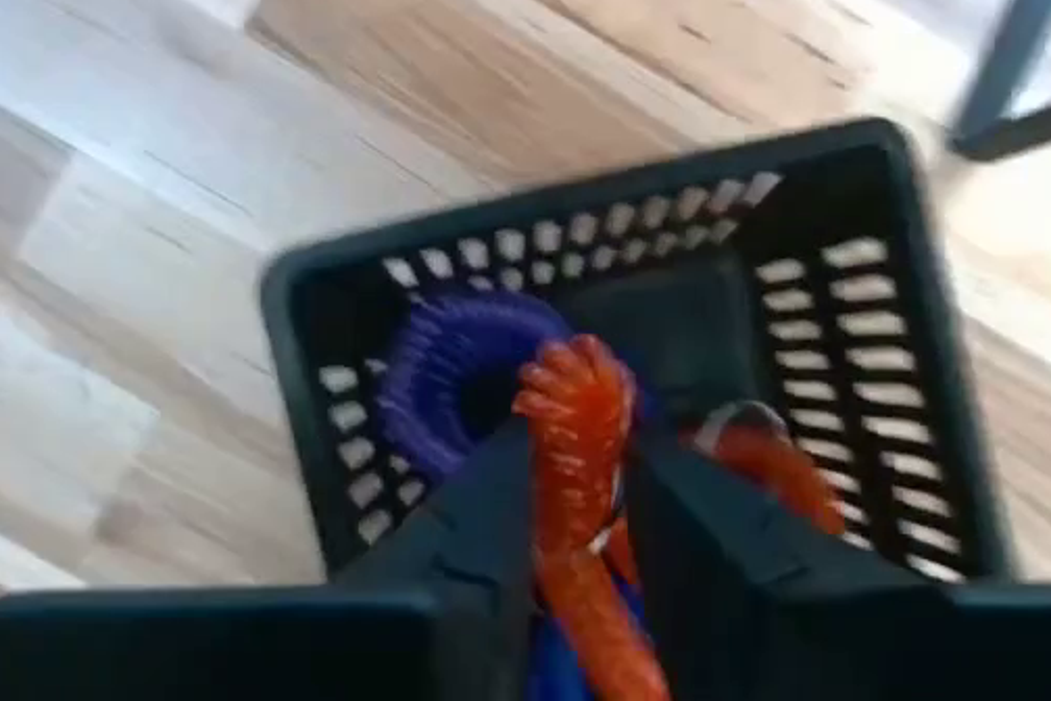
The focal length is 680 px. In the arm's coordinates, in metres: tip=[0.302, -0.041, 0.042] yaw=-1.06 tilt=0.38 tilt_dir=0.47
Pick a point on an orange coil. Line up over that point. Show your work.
Orange coil: pixel (776, 472)
Where the gripper would land: (588, 435)
Error right in the image ≈ 0.044 m
Error up in the image ≈ -0.012 m
Image right, in the arm's axes = (cos(yaw), sin(yaw)) = (cos(-1.06), sin(-1.06)) = (0.489, -0.872)
Image up, in the arm's axes = (-sin(yaw), cos(yaw)) = (0.872, 0.489)
Move = error right × image right + error up × image up = 0.044 × (0.489, -0.872) + (-0.012) × (0.872, 0.489) = (0.011, -0.044) m
Target = tip + move = (0.302, -0.041) + (0.011, -0.044) = (0.313, -0.085) m
Distance to move = √(0.011² + (-0.044)²) = 0.045 m
Lined up already (within 0.02 m)? 0.045 ≥ 0.02, so no
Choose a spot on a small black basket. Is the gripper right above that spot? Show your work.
Small black basket: pixel (595, 211)
Where the gripper would land: (588, 435)
Error right in the image ≈ 0.002 m
Error up in the image ≈ 0.038 m
Image right, in the arm's axes = (cos(yaw), sin(yaw)) = (cos(-1.06), sin(-1.06)) = (0.489, -0.872)
Image up, in the arm's axes = (-sin(yaw), cos(yaw)) = (0.872, 0.489)
Move = error right × image right + error up × image up = 0.002 × (0.489, -0.872) + 0.038 × (0.872, 0.489) = (0.034, 0.017) m
Target = tip + move = (0.302, -0.041) + (0.034, 0.017) = (0.336, -0.024) m
Distance to move = √(0.034² + 0.017²) = 0.038 m
Lined up (within 0.02 m)? 0.038 ≥ 0.02, so no
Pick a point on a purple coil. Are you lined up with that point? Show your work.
Purple coil: pixel (459, 368)
Where the gripper would land: (588, 435)
Error right in the image ≈ -0.024 m
Error up in the image ≈ 0.010 m
Image right, in the arm's axes = (cos(yaw), sin(yaw)) = (cos(-1.06), sin(-1.06)) = (0.489, -0.872)
Image up, in the arm's axes = (-sin(yaw), cos(yaw)) = (0.872, 0.489)
Move = error right × image right + error up × image up = -0.024 × (0.489, -0.872) + 0.010 × (0.872, 0.489) = (-0.003, 0.026) m
Target = tip + move = (0.302, -0.041) + (-0.003, 0.026) = (0.299, -0.015) m
Distance to move = √((-0.003)² + 0.026²) = 0.026 m
Lined up (within 0.02 m)? 0.026 ≥ 0.02, so no
